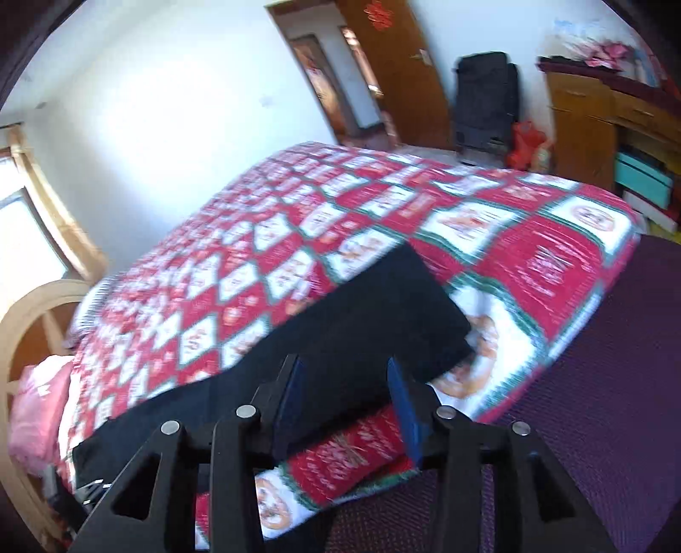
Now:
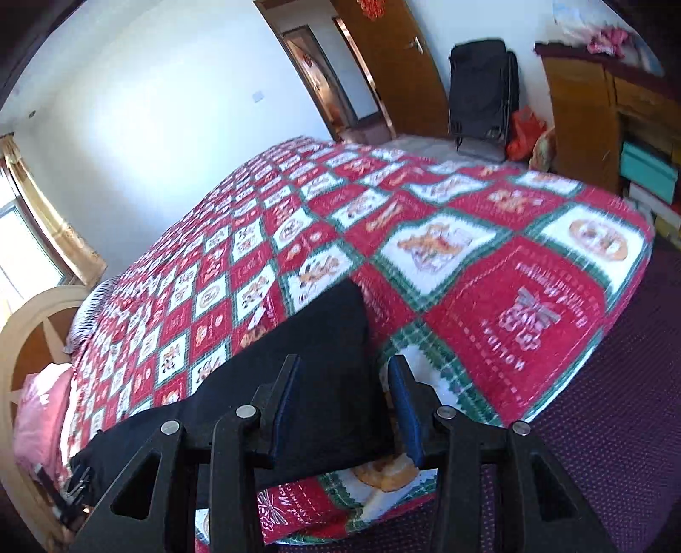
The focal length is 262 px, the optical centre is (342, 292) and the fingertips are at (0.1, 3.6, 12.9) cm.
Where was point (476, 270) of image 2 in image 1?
[505, 235]
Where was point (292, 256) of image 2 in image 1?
[326, 240]
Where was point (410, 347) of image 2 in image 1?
[465, 286]
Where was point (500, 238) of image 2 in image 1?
[519, 216]
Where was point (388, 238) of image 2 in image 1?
[427, 219]
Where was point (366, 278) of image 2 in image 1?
[416, 246]
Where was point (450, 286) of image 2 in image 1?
[486, 246]
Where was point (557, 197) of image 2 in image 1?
[559, 190]
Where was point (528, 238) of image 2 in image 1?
[540, 214]
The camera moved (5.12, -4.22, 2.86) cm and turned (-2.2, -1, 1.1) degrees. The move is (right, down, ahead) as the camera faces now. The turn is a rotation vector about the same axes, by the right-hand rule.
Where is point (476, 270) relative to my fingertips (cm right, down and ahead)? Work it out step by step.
Match in image 1: (505, 235)
Lens distortion: too large to triangulate
Depth ≈ 14.8 cm
Right of the camera ≈ 8.3 cm
Down from the camera ≈ -1.4 cm
Offset = (right, down, depth) - fingertips = (8.3, -1.4, 14.8) - (0.1, 3.6, 12.9) = (8.2, -5.0, 1.9) cm
If I closed now, would that point be between the fingertips? no
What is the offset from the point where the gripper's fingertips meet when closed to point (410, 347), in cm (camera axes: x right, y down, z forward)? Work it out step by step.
Match in image 1: (465, 286)
Lens distortion: small
Without the rotation = (465, 286) rotated by (2.2, 1, -1.1) degrees = (471, 273)
Parallax in y = 273 - 347 = -74 px
Pixels from centre = 273 - 292 = -19 px
Depth = (focal length * move down - pixels from centre * move ahead) / parallax = (262 * (-4.22) - (-19) * 2.86) / (-74) = (-1105.64 - (-54.34)) / (-74) = -1051.3 / (-74) = 14.2 cm
Right of the camera = (x - centre x) * depth / focal length = (410 - 342) * 14.2 / 262 = 3.7 cm
Down from the camera = (y - centre y) * depth / focal length = (347 - 292) * 14.2 / 262 = 3.0 cm
Offset = (right, down, depth) - fingertips = (3.7, 3.0, 14.2) - (0.1, 3.6, 12.9) = (3.6, -0.6, 1.3) cm
If I closed now, would that point be between the fingertips? maybe
